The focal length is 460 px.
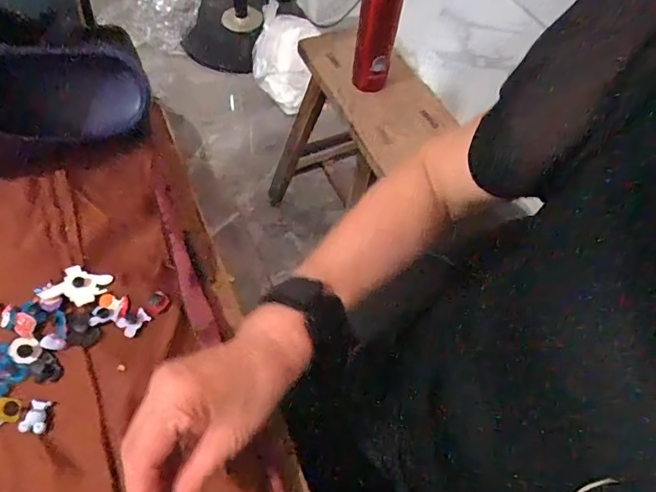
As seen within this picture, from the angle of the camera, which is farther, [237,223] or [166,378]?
[237,223]

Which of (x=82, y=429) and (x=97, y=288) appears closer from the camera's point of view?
(x=82, y=429)

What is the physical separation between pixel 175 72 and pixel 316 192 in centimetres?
53.8

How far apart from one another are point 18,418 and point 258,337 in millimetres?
213

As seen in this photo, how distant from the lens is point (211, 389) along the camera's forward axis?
255mm

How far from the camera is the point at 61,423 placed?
344 millimetres

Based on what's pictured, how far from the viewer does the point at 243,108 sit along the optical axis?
1.23 meters

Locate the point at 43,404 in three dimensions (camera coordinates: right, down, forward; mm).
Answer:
(-228, 126, 346)

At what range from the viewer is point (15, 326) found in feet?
1.22

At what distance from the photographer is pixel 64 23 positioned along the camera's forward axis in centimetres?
49.5

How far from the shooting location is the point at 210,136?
4.128 ft

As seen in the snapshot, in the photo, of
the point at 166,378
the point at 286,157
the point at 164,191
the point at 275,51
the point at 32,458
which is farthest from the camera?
the point at 275,51

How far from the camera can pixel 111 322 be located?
0.38 m

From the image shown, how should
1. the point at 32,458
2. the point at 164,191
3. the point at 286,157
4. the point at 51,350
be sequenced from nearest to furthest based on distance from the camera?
1. the point at 32,458
2. the point at 51,350
3. the point at 164,191
4. the point at 286,157

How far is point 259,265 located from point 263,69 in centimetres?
50.9

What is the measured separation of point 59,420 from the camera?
1.132 feet

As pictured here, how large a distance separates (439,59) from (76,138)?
0.96 metres

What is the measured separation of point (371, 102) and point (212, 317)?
50.6cm

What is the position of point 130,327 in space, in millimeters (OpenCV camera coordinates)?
(-172, 70, 384)

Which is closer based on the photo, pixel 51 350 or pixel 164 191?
pixel 51 350

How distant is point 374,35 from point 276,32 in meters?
0.56

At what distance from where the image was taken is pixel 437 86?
4.112 feet

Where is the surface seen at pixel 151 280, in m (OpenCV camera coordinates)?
(-0.163, 0.032, 0.410)
